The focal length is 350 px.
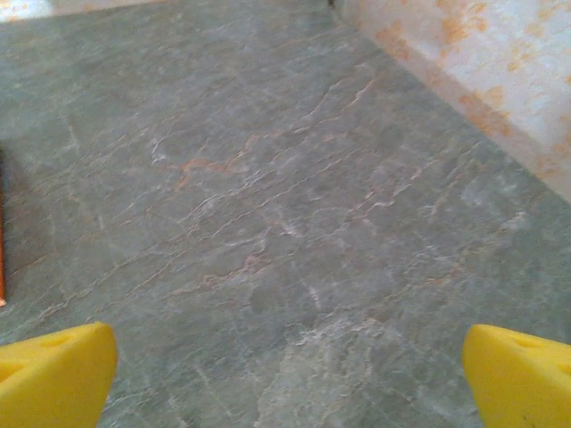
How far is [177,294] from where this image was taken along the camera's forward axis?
17.2 cm

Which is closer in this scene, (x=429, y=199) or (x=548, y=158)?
(x=429, y=199)

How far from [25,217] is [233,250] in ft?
0.40

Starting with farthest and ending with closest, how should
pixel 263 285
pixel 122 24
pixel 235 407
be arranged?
pixel 122 24
pixel 263 285
pixel 235 407

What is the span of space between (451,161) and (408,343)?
134 millimetres

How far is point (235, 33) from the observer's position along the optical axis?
1.106 feet

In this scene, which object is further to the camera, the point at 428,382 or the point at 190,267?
the point at 190,267

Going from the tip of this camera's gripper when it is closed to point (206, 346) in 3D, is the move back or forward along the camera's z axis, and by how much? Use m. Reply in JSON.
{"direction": "forward", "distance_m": 0.064}

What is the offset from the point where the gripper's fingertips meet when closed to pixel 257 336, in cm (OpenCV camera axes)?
(-1.5, 2.3, 6.7)

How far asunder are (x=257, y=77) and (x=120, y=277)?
196 millimetres

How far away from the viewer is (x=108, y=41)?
12.61 inches

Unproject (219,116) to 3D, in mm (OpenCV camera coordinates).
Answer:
(-52, -70, 258)

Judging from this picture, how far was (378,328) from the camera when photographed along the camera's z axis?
0.540ft

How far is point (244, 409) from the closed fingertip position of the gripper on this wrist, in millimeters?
70

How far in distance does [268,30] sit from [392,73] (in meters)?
0.13

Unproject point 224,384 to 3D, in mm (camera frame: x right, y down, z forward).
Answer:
(-28, 74, 148)

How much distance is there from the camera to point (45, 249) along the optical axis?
0.605 feet

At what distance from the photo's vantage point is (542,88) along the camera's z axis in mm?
266

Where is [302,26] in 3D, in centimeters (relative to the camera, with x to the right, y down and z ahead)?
(1.4, -18.7, 35.1)

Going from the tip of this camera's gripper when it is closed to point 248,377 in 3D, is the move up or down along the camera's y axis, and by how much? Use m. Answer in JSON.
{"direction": "down", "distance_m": 0.037}

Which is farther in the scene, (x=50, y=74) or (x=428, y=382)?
(x=50, y=74)

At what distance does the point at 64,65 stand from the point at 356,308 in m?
0.31

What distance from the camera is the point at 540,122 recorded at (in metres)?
0.28

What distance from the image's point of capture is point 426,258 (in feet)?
0.62

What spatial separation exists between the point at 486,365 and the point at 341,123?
202 mm

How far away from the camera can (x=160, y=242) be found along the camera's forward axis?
19.0 cm

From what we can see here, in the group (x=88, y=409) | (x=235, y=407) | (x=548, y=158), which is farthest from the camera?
(x=548, y=158)
